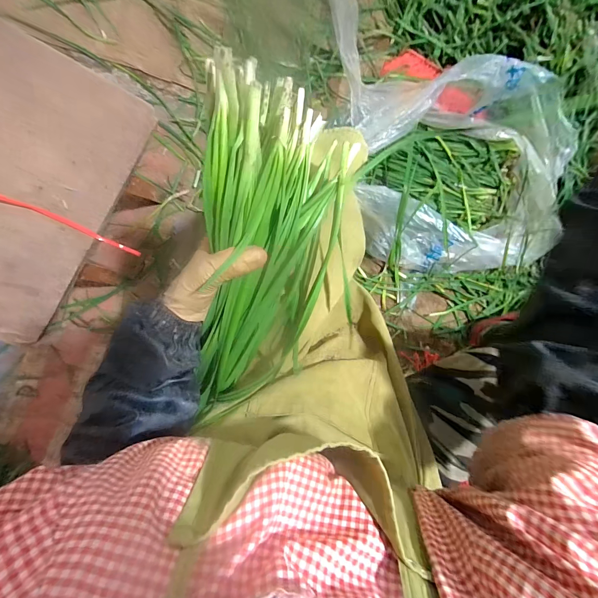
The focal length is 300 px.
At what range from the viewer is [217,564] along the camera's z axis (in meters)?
0.174

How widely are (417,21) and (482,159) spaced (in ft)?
1.352

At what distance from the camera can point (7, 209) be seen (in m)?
0.405

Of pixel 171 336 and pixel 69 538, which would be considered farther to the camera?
pixel 171 336

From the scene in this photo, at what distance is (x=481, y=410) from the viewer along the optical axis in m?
0.405

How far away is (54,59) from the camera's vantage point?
44.8 cm

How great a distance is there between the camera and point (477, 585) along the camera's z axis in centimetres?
18.3

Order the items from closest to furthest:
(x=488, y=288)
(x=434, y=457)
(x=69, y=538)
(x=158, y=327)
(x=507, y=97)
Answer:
(x=69, y=538)
(x=158, y=327)
(x=434, y=457)
(x=507, y=97)
(x=488, y=288)

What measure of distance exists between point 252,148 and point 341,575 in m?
0.301

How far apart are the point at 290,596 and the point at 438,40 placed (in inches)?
44.61

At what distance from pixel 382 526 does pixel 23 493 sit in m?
0.238

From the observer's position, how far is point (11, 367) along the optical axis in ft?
2.422

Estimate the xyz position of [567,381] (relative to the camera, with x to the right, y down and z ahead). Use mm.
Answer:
(214, 66, 240)

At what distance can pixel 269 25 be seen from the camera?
806mm

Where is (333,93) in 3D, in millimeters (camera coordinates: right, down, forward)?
(94, -568, 832)

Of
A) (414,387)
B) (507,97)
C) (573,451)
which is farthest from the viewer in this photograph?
(507,97)

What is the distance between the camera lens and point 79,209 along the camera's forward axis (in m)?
0.444

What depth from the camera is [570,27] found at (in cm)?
71.4

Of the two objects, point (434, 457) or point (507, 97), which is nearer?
point (434, 457)

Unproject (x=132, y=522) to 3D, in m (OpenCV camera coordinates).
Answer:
(-0.096, 0.129, 0.174)

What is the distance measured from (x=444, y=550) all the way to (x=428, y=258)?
0.716 m

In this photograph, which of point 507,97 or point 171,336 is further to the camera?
point 507,97

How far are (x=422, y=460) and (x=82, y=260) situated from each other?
562mm
